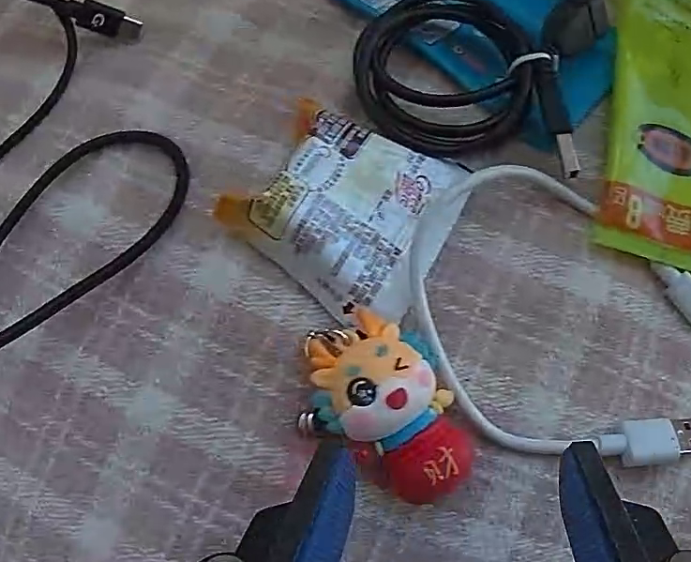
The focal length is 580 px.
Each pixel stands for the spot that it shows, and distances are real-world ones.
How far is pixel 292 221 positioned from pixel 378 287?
26 mm

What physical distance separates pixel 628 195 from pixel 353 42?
96 millimetres

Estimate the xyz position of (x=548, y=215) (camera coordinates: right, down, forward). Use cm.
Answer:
(5.7, -1.9, 15.6)

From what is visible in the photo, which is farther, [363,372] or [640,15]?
[640,15]

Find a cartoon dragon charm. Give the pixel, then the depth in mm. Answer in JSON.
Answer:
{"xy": [388, 406], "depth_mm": 121}

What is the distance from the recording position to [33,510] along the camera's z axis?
0.127 meters

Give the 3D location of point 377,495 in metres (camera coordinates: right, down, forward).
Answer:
(0.006, 0.051, 0.132)

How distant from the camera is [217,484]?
132 millimetres

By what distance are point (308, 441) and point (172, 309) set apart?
1.90 inches

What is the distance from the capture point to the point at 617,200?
0.150 m

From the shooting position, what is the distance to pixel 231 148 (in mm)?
159

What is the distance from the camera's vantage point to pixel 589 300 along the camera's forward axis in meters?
0.147

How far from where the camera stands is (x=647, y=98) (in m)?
0.156

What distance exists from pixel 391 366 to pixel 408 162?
5.6 centimetres

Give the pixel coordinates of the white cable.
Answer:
(562,444)

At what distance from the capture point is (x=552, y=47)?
0.157 meters

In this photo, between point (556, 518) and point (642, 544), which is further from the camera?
point (556, 518)

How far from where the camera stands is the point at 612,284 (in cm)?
14.9

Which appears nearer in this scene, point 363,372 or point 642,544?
point 642,544
